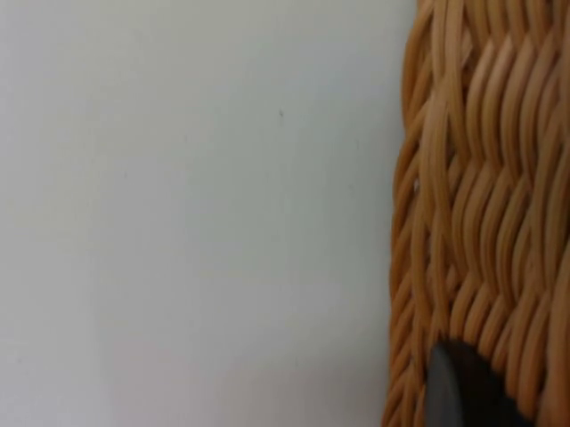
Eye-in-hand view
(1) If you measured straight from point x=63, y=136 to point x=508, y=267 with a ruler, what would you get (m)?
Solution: 0.111 metres.
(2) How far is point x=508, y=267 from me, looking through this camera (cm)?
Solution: 11.2 centimetres.
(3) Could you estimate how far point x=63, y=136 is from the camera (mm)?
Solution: 142 millimetres.
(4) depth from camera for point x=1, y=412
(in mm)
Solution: 157 millimetres.
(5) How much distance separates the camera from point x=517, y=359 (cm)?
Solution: 10.2 centimetres.
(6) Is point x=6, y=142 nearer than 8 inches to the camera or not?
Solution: Yes.
